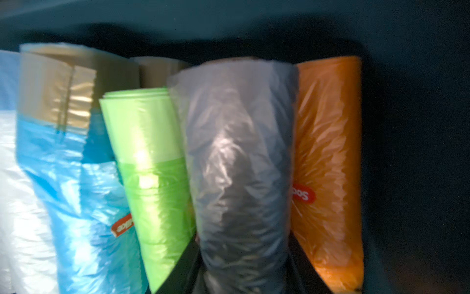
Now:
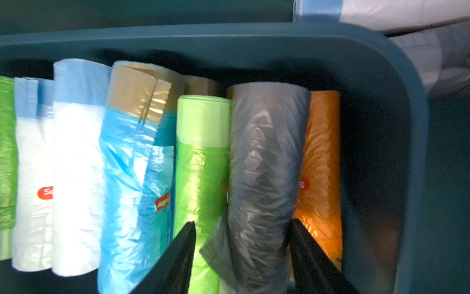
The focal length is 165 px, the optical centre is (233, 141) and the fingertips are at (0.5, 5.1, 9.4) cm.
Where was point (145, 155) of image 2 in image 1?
[73, 177]
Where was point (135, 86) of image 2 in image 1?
[43, 80]
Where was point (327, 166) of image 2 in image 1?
[341, 171]
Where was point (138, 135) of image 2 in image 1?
[58, 150]
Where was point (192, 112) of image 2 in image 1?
[122, 118]
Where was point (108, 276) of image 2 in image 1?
out of view
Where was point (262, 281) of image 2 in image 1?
out of view
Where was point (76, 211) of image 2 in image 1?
[26, 239]
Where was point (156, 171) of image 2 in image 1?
[101, 193]
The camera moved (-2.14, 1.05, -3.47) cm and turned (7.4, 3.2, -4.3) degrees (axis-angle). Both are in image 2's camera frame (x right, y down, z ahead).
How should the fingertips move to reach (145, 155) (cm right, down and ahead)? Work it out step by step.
Same point in image 1: (73, 177)
Lens distortion: small
Corrected for the turn = (73, 177) rotated by (-7.4, -3.2, 4.3) degrees = (45, 189)
Parallax in x = 45 − 145 = -100 px
Pixels from centre = 45 − 233 = -188 px
Depth = (focal length × move right − pixels from centre × move ahead) / parallax = (165 × (-2.14) − (-188) × (-3.47)) / (-100) = (-353.1 − 652.36) / (-100) = -1005.46 / (-100) = 10.1 cm
Right of the camera = (x − centre x) × depth / focal length = (145 − 233) × 10.1 / 165 = -5.4 cm
Down from the camera = (y − centre y) × depth / focal length = (155 − 141) × 10.1 / 165 = 0.9 cm
Offset = (right, down, depth) − fingertips = (-5.4, 0.9, 10.1) − (0.5, 5.1, 9.4) = (-5.9, -4.2, 0.7) cm
Between the fingers? no
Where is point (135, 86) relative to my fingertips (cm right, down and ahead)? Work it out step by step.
Same point in image 1: (43, 80)
Lens distortion: small
Corrected for the turn = (43, 80) rotated by (-7.4, -3.2, 4.3) degrees = (34, 86)
Parallax in x = 34 − 135 = -101 px
Pixels from centre = 34 − 233 = -199 px
Depth = (focal length × move right − pixels from centre × move ahead) / parallax = (165 × (-2.14) − (-199) × (-3.47)) / (-101) = (-353.1 − 690.53) / (-101) = -1043.63 / (-101) = 10.3 cm
Right of the camera ≈ -6.2 cm
Down from the camera ≈ -3.2 cm
Offset = (right, down, depth) − fingertips = (-6.2, -3.2, 10.3) − (0.5, 5.1, 9.4) = (-6.7, -8.3, 0.9) cm
Between the fingers? no
